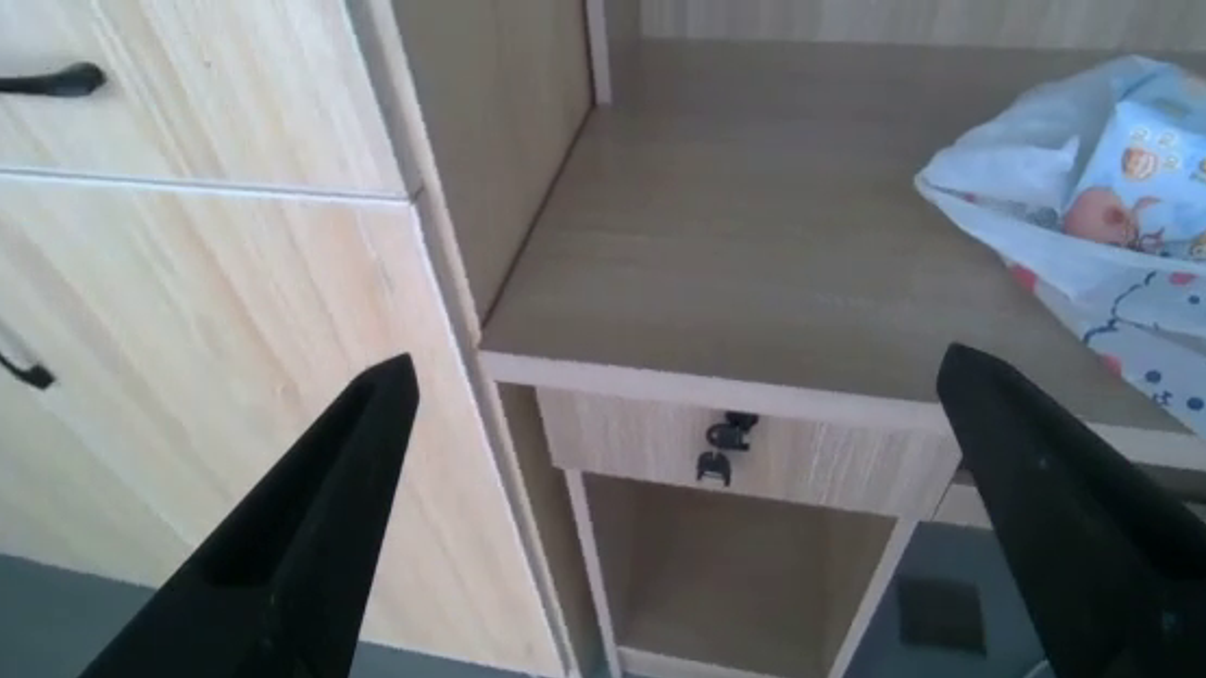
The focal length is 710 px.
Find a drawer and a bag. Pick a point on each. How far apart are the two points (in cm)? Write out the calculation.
Drawer: pixel (872, 470), depth ≈ 47.9 cm
Bag: pixel (1126, 183), depth ≈ 41.4 cm
Gap across the image ≈ 21.5 cm
Depth gap = 47.9 - 41.4 = 6.5 cm
Total distance = √(gap across the image² + depth gap²) = √(21.5² + 6.5²) = 22.5 cm
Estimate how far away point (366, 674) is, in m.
0.983
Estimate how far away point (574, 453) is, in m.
0.535
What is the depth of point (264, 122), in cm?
35.7
